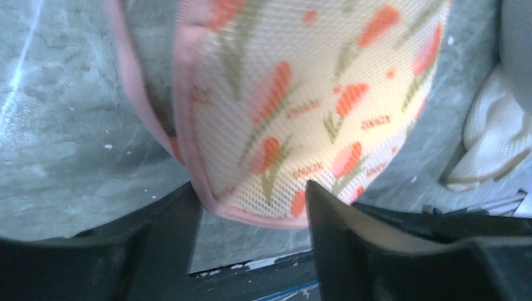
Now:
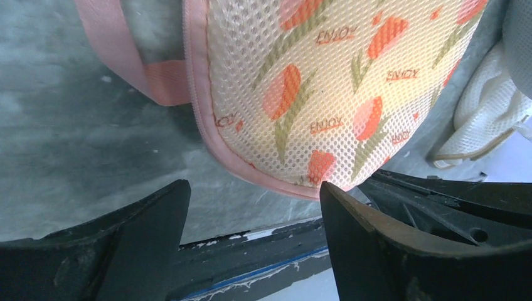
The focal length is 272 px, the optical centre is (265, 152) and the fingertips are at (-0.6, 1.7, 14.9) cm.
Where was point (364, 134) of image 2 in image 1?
[342, 173]
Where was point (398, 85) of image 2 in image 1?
[374, 129]
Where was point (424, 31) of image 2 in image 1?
[386, 87]
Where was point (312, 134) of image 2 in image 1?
[294, 179]
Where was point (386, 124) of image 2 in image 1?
[364, 161]
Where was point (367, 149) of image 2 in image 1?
[342, 185]
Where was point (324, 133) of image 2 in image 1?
[305, 176]
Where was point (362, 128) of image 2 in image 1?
[341, 168]
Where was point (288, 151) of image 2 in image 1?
[273, 195]
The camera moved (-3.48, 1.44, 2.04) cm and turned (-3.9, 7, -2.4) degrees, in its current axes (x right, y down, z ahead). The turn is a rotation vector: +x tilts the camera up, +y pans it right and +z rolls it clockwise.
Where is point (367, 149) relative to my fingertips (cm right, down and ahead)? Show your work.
In image 1: (342, 185)
Lens distortion: small
Without the rotation = (342, 185) rotated by (3.9, -7, 2.4) degrees = (306, 168)
Disparity in x = 306 − 367 = -61 px
Pixels from centre = 306 − 265 = 41 px
Depth = (focal length × move right − pixels from centre × move ahead) / disparity = (272 × (-3.48) − 41 × 2.04) / (-61) = (-946.56 − 83.64) / (-61) = -1030.2 / (-61) = 16.9 cm
Right of the camera = (x − centre x) × depth / focal length = (367 − 265) × 16.9 / 272 = 6.3 cm
Down from the camera = (y − centre y) × depth / focal length = (149 − 152) × 16.9 / 272 = -0.2 cm
Offset = (right, down, depth) − fingertips = (6.3, -0.2, 16.9) − (-0.6, 1.7, 14.9) = (6.9, -1.9, 2.0) cm
Is that point where the fingertips would close? no
